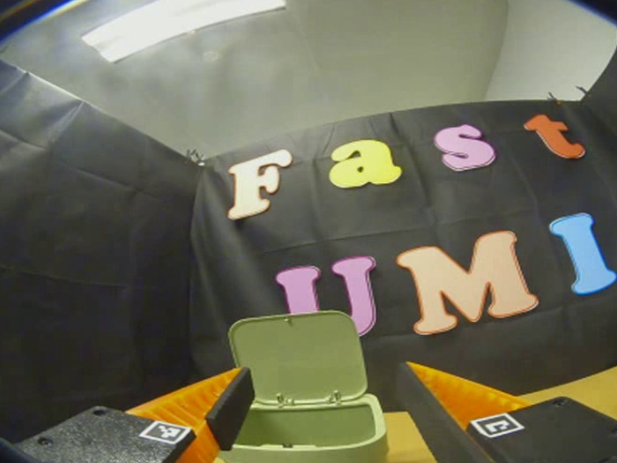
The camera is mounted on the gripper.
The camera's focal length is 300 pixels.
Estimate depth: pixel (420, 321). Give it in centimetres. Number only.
71.8
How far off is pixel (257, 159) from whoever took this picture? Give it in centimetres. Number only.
122.7
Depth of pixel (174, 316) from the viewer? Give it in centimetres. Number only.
89.3
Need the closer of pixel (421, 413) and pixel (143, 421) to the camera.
pixel (143, 421)
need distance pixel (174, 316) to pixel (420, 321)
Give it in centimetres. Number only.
78.6
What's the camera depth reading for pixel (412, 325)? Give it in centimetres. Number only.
72.6
